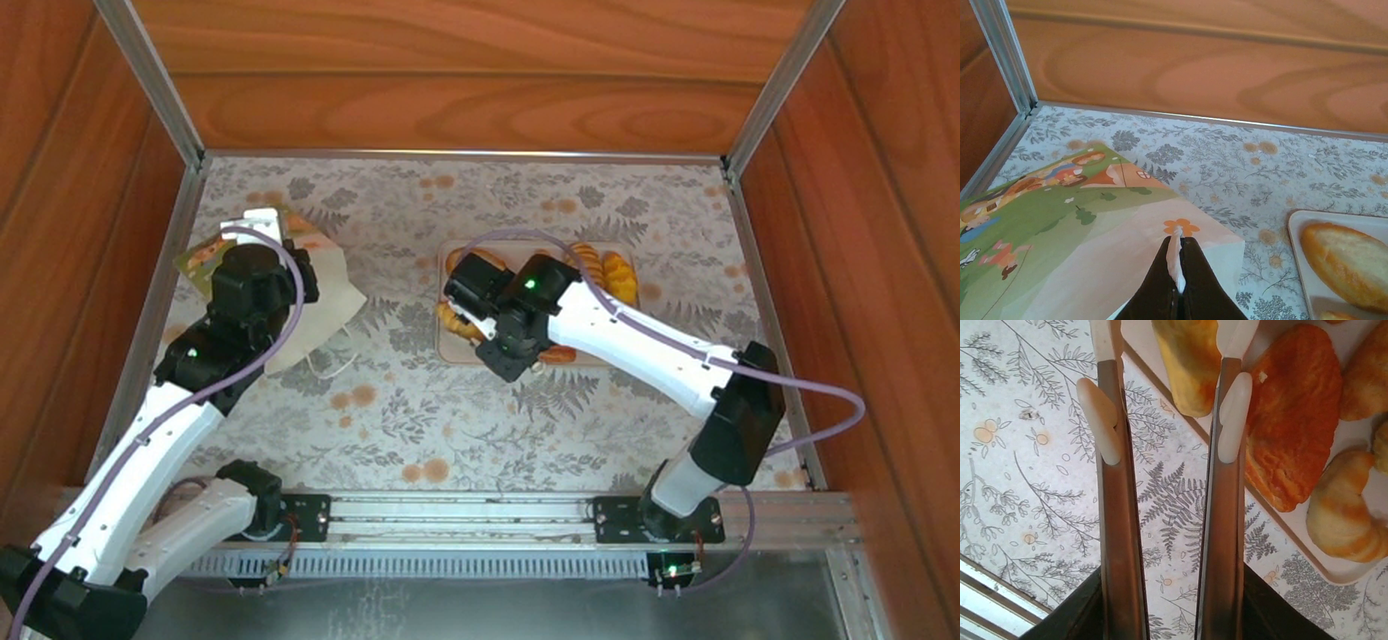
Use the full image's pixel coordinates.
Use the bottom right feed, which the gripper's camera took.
- Am I, at my fingertips, closer than 20 inches to the croissant at pixel (1347, 514)? (yes/no)
- yes
- Shift the hand to face the flat orange pastry at pixel (1292, 419): how much over and up or down (inches)? Tell me briefly.
- I'd say 3.4 inches right and 0.8 inches up.
- how much do we shift the wrist sideways to center the fingers on the flat tray at pixel (1299, 546)
Measure in inches. Tell me briefly.
- From here, 5.1 inches right.
- How far must the end effector move forward until its tips are level with the flat orange pastry at pixel (1292, 419) (inches)? Tell me briefly.
- 5.0 inches forward.
- What's the distance to the flat tray at pixel (1299, 546) from the camera position (inches)? Tell me briefly.
- Around 10.9 inches.
